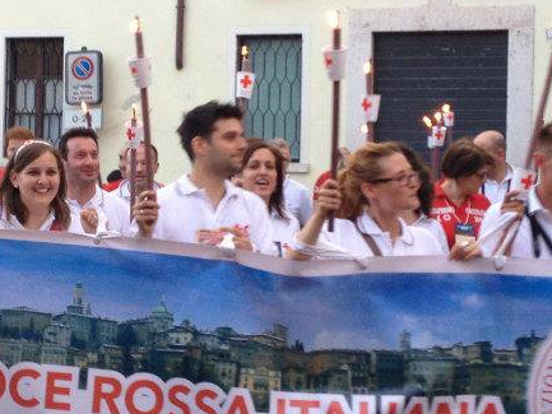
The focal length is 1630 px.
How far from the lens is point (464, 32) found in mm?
19658

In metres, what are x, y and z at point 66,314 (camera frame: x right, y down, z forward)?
(-0.82, 0.42, 6.34)

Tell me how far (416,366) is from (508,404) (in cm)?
36

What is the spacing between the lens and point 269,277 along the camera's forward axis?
6.15 metres

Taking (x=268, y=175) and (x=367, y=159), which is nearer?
(x=367, y=159)

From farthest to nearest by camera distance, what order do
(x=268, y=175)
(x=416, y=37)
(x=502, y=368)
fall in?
(x=416, y=37) > (x=268, y=175) > (x=502, y=368)

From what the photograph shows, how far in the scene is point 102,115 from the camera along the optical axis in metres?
20.8

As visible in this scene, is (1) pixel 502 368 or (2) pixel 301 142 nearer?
(1) pixel 502 368

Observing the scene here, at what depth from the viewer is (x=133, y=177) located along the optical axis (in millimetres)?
7578

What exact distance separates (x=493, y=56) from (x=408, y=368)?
1394 cm

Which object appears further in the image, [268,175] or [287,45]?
[287,45]

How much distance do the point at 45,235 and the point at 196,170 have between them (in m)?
0.89

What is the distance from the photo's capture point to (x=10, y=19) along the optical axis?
21384 mm

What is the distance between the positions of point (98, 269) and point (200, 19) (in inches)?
568

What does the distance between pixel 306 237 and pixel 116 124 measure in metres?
14.9

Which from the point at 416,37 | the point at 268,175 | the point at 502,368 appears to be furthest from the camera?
the point at 416,37

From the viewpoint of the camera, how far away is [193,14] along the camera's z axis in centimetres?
2053

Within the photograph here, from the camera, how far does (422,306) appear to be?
605 centimetres

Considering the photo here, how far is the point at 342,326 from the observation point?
6065 millimetres

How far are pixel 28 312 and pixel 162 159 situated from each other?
14.1 meters

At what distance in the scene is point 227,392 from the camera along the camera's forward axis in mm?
6124

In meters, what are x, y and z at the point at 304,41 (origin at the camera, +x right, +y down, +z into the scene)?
(0.35, -2.06, 20.22)

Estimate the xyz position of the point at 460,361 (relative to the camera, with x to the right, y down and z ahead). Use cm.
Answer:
(68, 57, 603)
